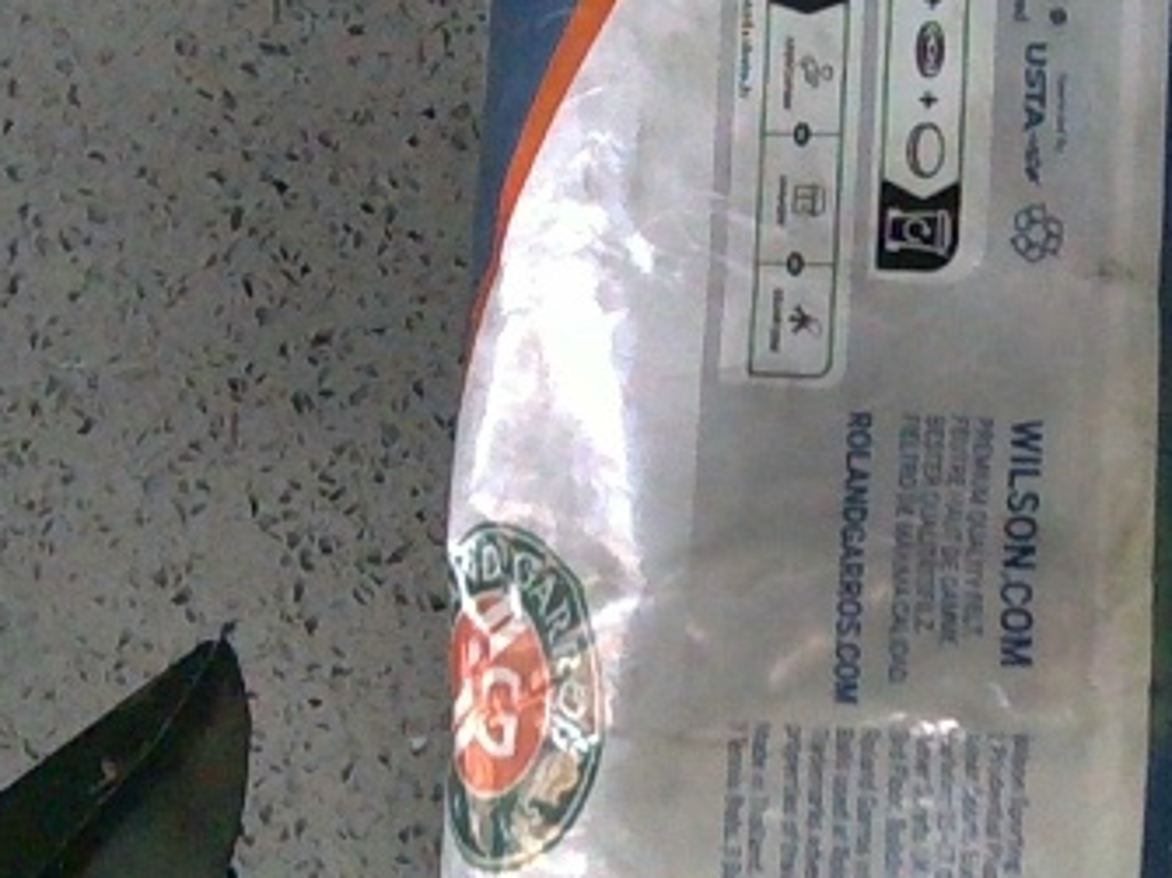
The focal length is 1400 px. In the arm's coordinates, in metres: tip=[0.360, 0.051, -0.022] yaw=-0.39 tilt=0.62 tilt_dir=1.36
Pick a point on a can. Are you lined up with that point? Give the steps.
Can: at (837, 414)
Going straight down, the gripper lands at: (800, 680)
Gap right in the image ≈ 0.002 m
Gap up in the image ≈ 0.020 m
Image right, in the arm's axes = (cos(yaw), sin(yaw)) = (cos(-0.39), sin(-0.39)) = (0.925, -0.380)
Image up, in the arm's axes = (-sin(yaw), cos(yaw)) = (0.380, 0.925)
Move = gap right × image right + gap up × image up = 0.002 × (0.925, -0.380) + 0.020 × (0.380, 0.925) = (0.009, 0.018) m
Goal = tip + move = (0.360, 0.051) + (0.009, 0.018) = (0.369, 0.069) m
Length of the move = √(0.009² + 0.018²) = 0.02012 m
Lined up (within 0.02 m)? 0.02012 ≥ 0.02, so no
